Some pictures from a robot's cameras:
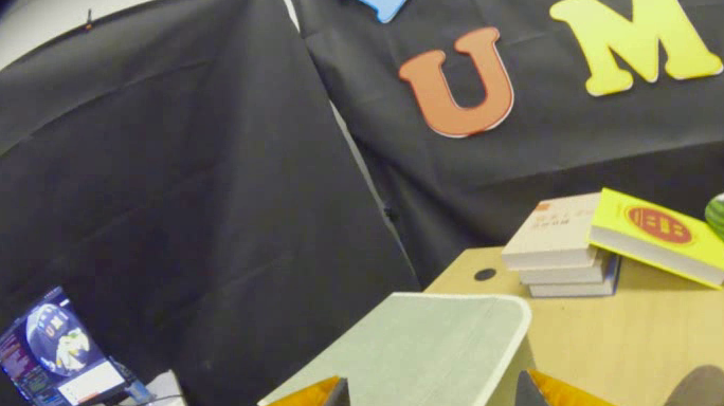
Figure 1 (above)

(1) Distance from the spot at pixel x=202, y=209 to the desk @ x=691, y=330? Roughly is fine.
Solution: 119 centimeters.
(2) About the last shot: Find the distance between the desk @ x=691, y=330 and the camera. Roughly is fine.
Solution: 28 centimeters.
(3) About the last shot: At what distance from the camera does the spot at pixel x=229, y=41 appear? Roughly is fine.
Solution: 107 centimeters.
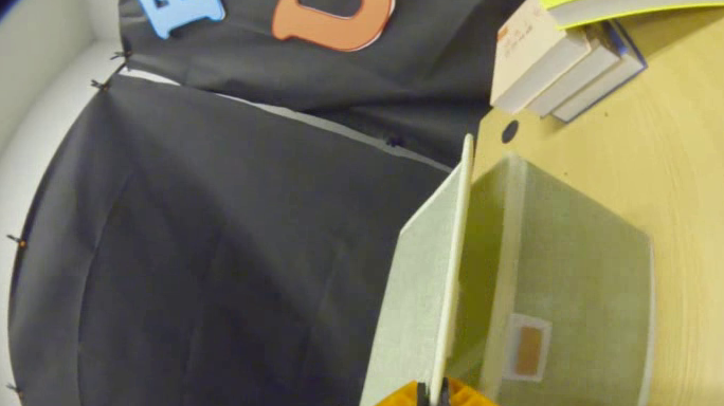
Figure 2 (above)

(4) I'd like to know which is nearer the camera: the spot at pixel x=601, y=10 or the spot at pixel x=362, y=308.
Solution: The spot at pixel x=601, y=10.
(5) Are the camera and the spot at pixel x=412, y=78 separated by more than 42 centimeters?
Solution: Yes.
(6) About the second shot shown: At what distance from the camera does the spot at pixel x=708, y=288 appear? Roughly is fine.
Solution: 15 centimeters.
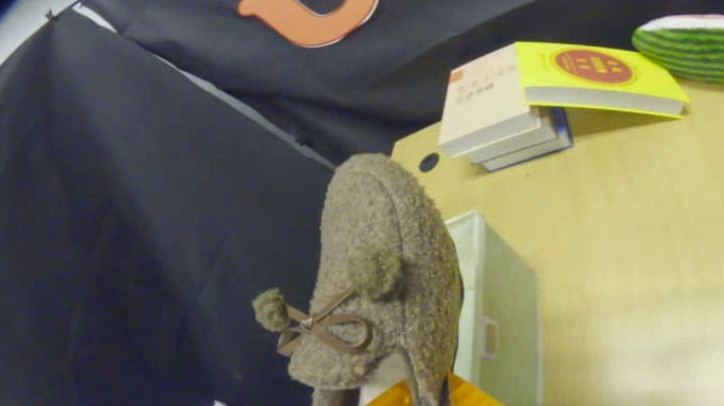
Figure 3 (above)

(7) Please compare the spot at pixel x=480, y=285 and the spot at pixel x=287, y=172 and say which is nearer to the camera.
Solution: The spot at pixel x=480, y=285.
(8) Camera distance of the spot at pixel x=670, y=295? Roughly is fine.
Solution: 26 centimeters.
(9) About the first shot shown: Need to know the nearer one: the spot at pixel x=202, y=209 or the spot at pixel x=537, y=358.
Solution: The spot at pixel x=537, y=358.
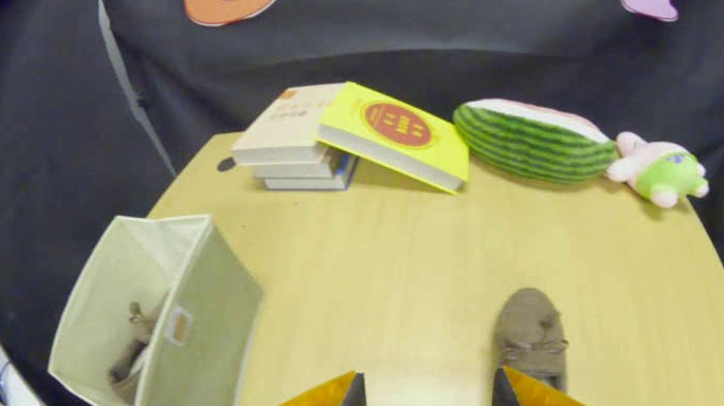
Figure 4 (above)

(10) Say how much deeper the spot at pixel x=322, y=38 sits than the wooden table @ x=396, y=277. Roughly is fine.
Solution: 25 centimeters.
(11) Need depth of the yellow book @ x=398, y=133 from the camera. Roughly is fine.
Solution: 58 centimeters.
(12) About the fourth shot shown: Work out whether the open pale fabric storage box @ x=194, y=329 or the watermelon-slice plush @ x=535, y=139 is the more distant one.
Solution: The watermelon-slice plush.
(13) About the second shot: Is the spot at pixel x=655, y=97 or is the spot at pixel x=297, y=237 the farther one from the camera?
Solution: The spot at pixel x=297, y=237.
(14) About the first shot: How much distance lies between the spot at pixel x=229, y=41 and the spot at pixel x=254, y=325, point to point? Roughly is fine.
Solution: 111 centimeters.
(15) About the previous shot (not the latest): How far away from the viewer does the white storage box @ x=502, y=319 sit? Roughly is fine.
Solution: 29 centimeters.
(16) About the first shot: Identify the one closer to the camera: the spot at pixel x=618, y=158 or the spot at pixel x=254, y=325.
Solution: The spot at pixel x=618, y=158.
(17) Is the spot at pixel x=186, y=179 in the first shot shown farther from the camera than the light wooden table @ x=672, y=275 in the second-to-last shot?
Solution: Yes.
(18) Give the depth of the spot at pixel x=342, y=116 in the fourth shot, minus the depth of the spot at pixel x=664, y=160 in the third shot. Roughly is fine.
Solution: 20 centimeters.
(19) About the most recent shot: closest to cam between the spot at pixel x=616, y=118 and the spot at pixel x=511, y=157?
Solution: The spot at pixel x=511, y=157.
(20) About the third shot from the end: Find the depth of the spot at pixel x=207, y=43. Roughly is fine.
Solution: 91 centimeters.
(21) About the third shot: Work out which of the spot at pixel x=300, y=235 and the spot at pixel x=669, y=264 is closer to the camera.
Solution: The spot at pixel x=669, y=264.
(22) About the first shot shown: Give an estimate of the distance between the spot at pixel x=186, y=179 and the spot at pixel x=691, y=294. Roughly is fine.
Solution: 126 centimeters.
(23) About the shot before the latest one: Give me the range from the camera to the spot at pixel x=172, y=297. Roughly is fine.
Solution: 86 centimeters.
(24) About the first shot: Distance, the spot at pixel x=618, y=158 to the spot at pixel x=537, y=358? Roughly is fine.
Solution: 57 centimeters.
